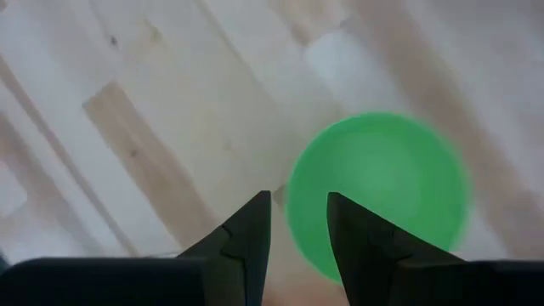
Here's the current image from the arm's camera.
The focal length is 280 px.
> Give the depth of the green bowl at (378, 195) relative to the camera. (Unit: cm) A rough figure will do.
Close to 21 centimeters.
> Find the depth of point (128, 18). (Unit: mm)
The depth is 228 millimeters.
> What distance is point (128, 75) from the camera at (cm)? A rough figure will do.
Approximately 23 centimeters.
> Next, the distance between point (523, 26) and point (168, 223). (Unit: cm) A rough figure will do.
Estimated: 32 centimeters.
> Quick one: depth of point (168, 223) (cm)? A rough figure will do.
Around 24 centimeters.
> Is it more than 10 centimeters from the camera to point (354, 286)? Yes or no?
No.
